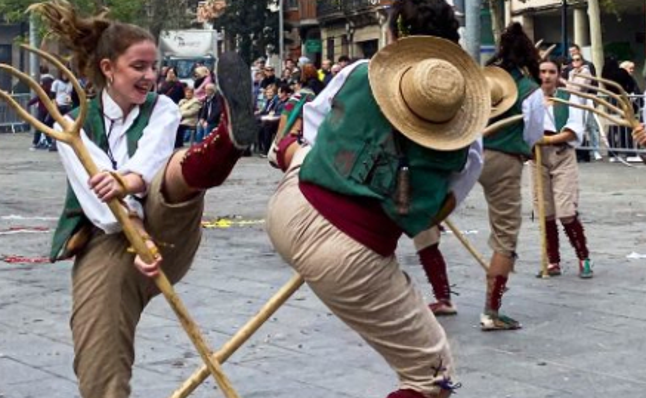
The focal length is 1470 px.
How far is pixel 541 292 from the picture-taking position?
10.2 meters

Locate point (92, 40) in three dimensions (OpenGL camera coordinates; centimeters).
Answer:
(-75, 52, -475)

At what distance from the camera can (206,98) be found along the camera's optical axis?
25469 mm

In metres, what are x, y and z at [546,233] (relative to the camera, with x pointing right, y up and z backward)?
(1.66, -0.25, -11.08)

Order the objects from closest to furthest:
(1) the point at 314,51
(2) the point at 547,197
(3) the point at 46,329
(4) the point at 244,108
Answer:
(4) the point at 244,108
(3) the point at 46,329
(2) the point at 547,197
(1) the point at 314,51

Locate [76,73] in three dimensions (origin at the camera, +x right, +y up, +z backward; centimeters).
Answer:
(-85, 43, -500)

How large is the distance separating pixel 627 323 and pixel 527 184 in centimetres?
1077

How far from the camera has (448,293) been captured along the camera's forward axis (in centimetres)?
922

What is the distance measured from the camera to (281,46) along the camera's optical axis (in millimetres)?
66515

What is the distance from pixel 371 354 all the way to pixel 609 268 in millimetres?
4147

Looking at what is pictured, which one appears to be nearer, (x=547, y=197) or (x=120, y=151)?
(x=120, y=151)

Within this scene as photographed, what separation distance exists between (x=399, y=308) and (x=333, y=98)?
68cm

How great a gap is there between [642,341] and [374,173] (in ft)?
14.2

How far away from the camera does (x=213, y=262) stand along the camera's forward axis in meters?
11.6

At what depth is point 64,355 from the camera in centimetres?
768

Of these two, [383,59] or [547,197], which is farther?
[547,197]

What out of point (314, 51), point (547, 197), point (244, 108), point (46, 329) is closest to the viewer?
point (244, 108)

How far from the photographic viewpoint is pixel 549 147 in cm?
1156

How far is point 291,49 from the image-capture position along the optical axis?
205 feet

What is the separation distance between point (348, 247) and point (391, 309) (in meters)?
0.23

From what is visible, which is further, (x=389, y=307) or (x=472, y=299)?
(x=472, y=299)

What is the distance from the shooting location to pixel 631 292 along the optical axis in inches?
400

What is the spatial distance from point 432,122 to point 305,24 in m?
64.2
